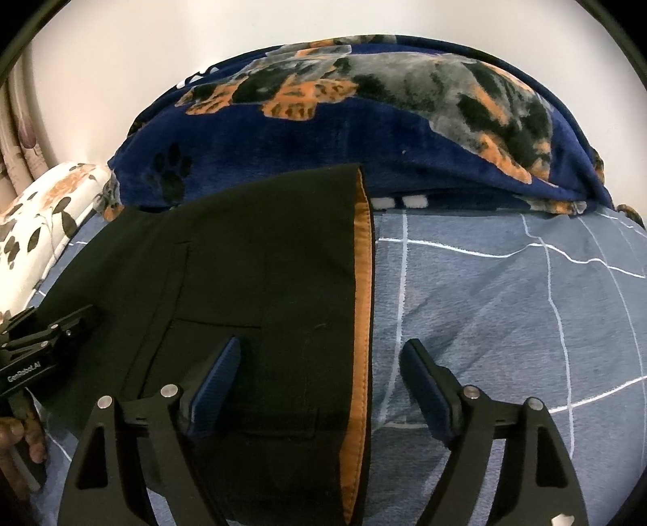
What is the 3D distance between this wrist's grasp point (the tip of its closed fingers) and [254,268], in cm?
5.5

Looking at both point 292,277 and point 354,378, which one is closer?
point 354,378

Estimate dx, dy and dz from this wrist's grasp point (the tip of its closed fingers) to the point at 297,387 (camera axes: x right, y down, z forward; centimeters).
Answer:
(-1.2, 1.0, -3.2)

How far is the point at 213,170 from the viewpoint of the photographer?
199 mm

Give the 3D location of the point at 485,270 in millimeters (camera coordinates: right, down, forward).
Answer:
(109, -4, 143)

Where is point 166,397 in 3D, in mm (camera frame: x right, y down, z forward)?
(-54, 42, 66)

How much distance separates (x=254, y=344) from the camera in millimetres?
113

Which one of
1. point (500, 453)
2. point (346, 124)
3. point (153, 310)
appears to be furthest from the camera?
point (346, 124)

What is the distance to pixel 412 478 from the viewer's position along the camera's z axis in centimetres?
7.7

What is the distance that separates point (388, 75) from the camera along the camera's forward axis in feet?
0.480

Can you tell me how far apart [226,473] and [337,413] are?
0.058 m

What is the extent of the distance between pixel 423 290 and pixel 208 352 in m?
0.126

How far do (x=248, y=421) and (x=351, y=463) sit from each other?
0.155 ft

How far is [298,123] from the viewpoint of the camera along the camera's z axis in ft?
0.553

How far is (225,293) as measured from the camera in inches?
5.11

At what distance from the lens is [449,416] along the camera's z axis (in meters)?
0.061

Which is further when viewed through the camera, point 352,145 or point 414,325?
point 352,145

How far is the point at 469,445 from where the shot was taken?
0.046 meters

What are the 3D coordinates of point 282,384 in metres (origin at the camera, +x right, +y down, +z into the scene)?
(-0.017, 0.047, 0.099)

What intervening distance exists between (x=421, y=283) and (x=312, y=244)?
72 millimetres

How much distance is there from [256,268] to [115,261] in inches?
5.90

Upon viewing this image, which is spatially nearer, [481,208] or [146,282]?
[146,282]

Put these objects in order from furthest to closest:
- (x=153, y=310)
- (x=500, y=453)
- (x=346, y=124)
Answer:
(x=346, y=124)
(x=153, y=310)
(x=500, y=453)

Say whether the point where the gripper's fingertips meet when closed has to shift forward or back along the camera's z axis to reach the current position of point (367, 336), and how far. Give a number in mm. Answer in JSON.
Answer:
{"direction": "back", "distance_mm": 29}

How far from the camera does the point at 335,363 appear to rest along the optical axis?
3.85 inches

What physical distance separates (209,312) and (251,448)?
0.076 meters

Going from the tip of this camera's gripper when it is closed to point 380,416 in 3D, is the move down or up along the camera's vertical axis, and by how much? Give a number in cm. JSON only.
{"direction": "down", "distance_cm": 2.8}
